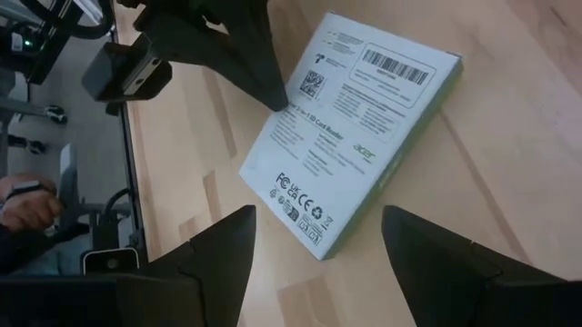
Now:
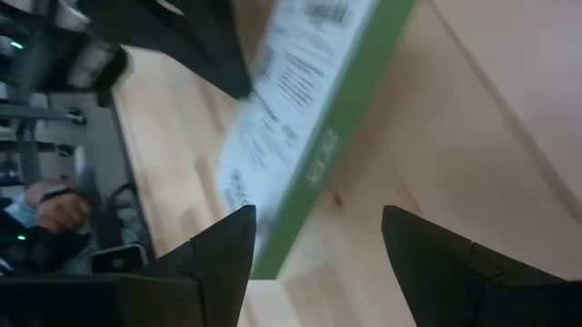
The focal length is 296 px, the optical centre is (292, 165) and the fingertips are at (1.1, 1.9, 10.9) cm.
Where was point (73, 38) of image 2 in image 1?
[125, 51]
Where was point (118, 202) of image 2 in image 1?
[116, 206]
